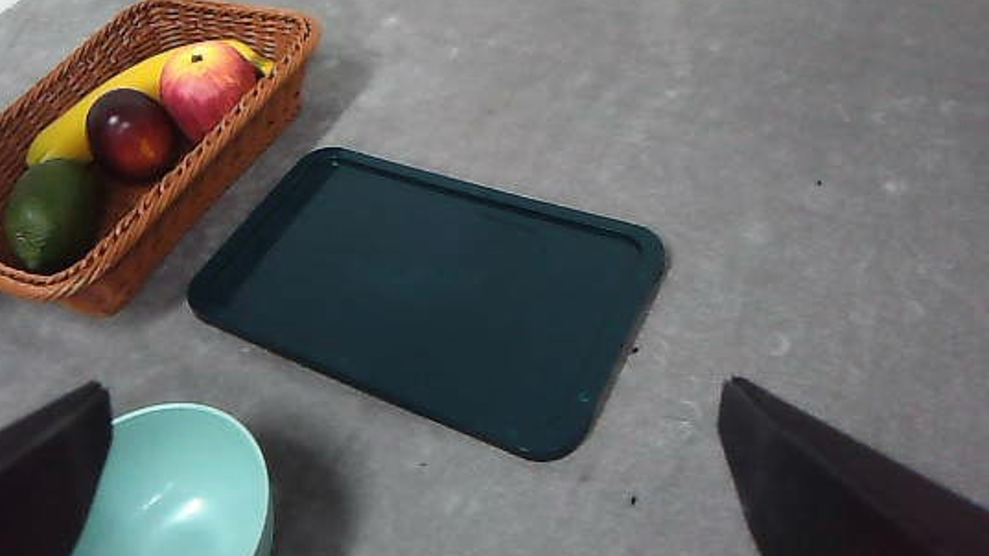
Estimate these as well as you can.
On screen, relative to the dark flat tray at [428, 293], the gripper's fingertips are lower.
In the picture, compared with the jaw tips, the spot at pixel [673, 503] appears lower.
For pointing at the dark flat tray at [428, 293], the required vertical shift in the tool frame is down.
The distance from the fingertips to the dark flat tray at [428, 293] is 37.1 centimetres.
